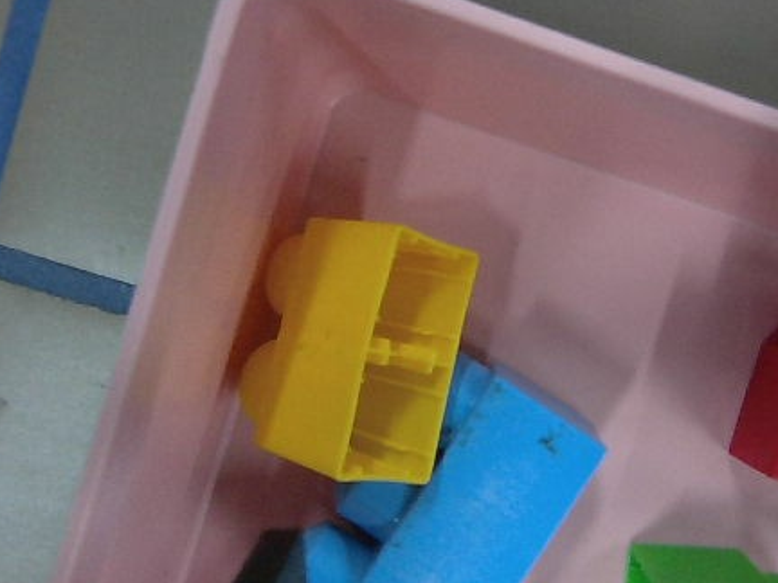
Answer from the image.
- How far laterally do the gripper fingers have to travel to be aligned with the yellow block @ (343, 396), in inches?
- left 2.0 inches
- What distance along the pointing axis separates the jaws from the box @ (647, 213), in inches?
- 4.5 inches
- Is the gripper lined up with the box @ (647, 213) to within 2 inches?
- no
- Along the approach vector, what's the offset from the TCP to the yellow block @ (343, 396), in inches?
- 1.8 inches
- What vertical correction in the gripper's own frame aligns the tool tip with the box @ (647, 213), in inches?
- up 2.1 inches
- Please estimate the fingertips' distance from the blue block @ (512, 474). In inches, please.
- 3.0 inches
